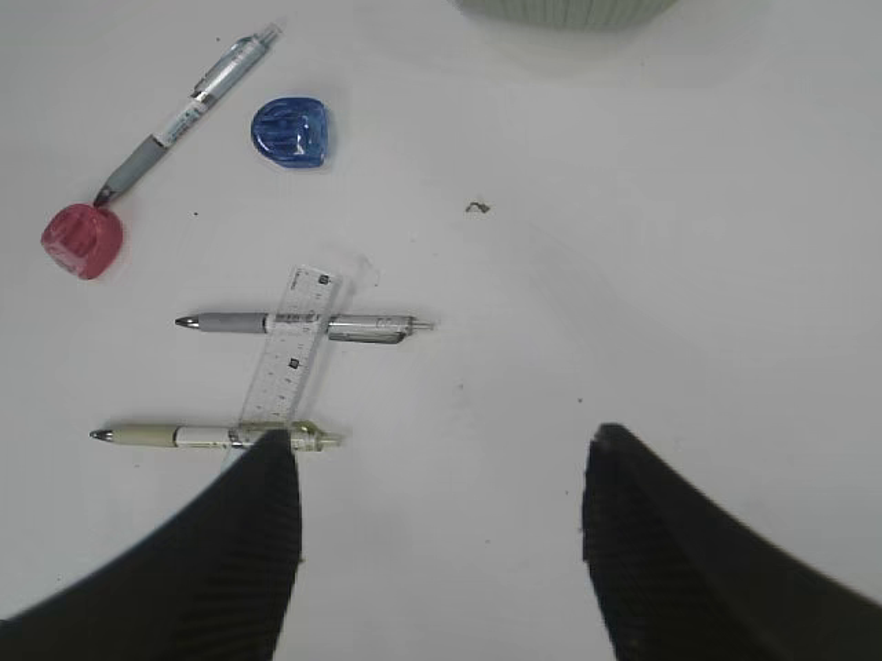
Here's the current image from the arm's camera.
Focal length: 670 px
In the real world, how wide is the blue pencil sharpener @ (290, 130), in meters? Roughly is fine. Maybe 0.04 meters.
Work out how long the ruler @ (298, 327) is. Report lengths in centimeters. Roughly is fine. Maybe 9 centimeters.
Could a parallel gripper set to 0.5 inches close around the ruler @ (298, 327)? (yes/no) no
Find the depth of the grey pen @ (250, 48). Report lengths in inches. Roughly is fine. Approximately 15 inches.
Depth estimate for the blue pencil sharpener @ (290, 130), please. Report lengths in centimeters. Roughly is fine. I'd estimate 38 centimeters.
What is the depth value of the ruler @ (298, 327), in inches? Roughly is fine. The ruler @ (298, 327) sits about 15 inches away.
